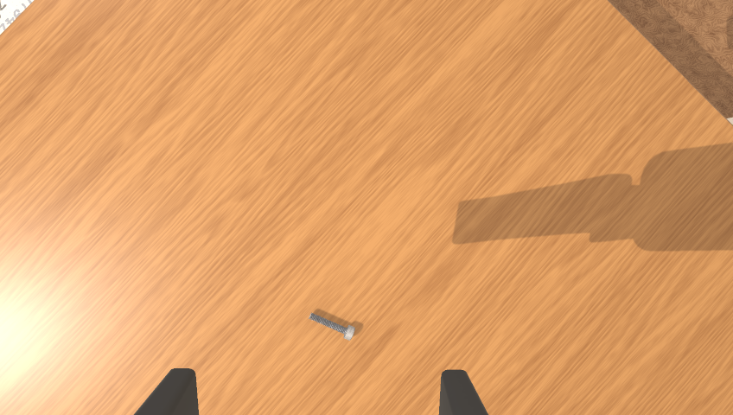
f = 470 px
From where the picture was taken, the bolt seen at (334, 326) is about 25cm away.
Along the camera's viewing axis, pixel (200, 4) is 25cm out.
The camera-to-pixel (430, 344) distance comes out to 26cm.
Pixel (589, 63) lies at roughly 27cm from the camera.
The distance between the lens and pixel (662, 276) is 27cm.
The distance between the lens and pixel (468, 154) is 26cm.
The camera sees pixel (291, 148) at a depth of 26cm.
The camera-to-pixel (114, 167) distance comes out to 25cm.
